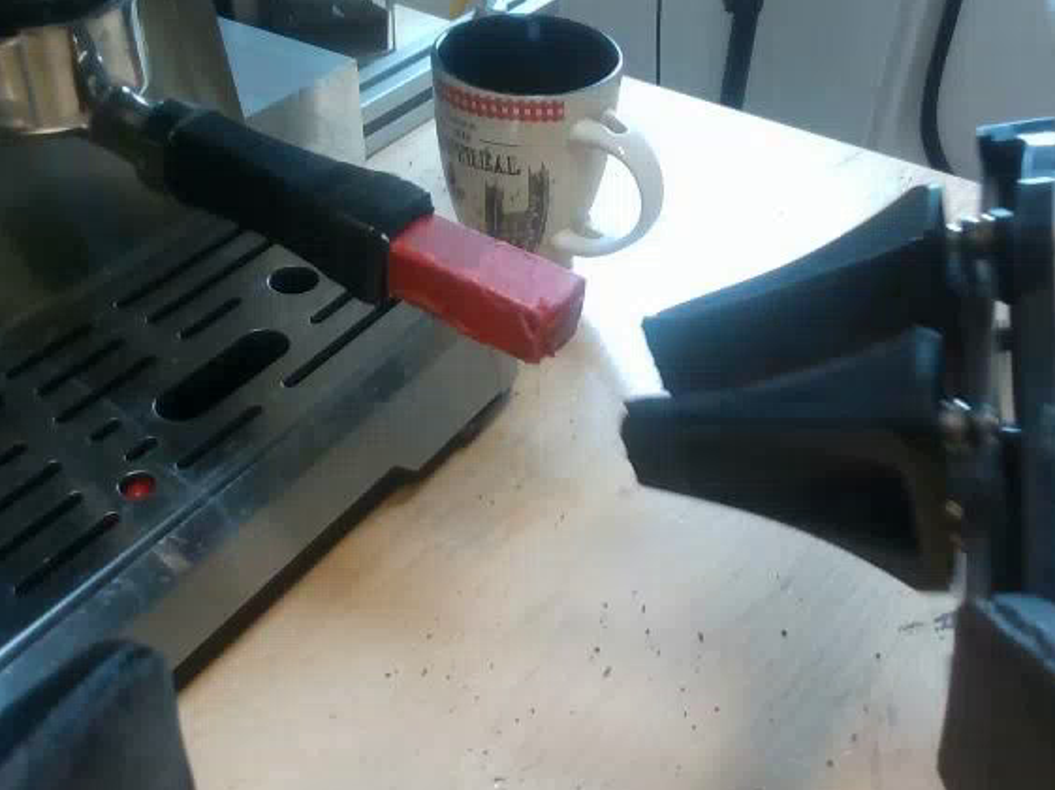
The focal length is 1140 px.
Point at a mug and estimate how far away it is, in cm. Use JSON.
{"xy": [529, 125], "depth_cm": 47.1}
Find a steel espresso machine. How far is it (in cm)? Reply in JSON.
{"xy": [157, 409], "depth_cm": 38.1}
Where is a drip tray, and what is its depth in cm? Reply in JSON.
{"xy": [126, 459], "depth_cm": 36.2}
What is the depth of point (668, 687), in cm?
36.6
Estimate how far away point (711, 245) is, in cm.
56.2
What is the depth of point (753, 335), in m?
0.267
